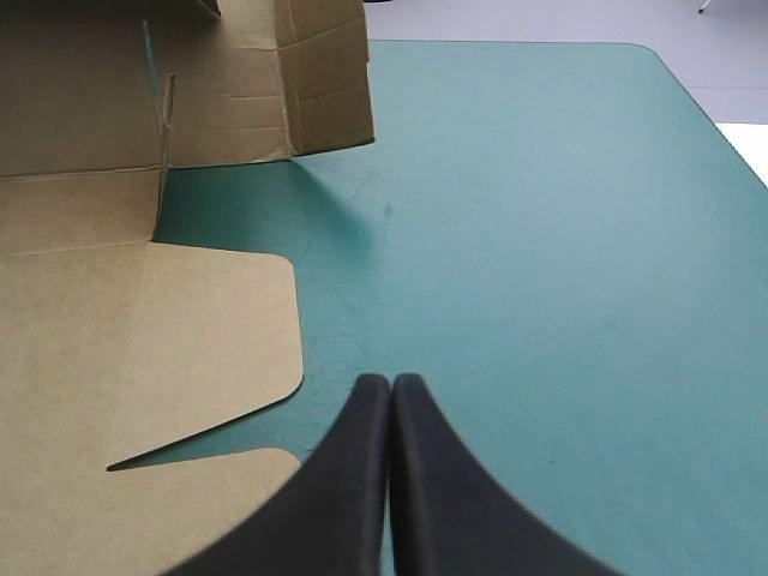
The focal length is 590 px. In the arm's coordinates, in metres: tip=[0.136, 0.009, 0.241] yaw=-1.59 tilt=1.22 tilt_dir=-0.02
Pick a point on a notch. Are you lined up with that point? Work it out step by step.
Notch: pixel (180, 450)
Where the gripper would land if it went straight down: below the picture
Offset right in the picture ≈ -0.099 m
Offset up in the picture ≈ 0.090 m
Picture right, in the arm's axes = (cos(yaw), sin(yaw)) = (cos(-1.59), sin(-1.59)) = (-0.019, -1.000)
Picture up, in the arm's axes = (-sin(yaw), cos(yaw)) = (1.000, -0.019)
Move = offset right × picture right + offset up × picture up = -0.099 × (-0.019, -1.000) + 0.090 × (1.000, -0.019) = (0.092, 0.097) m
Goal = tip + move = (0.136, 0.009) + (0.092, 0.097) = (0.228, 0.106) m
Length of the move = √(0.092² + 0.097²) = 0.134 m
Lined up (within 0.02 m)? 0.134 ≥ 0.02, so no
